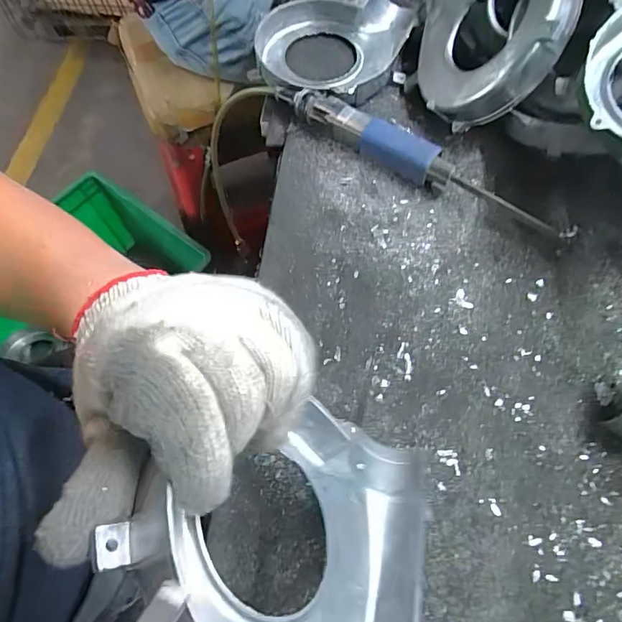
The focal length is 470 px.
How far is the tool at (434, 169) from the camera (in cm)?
43.2
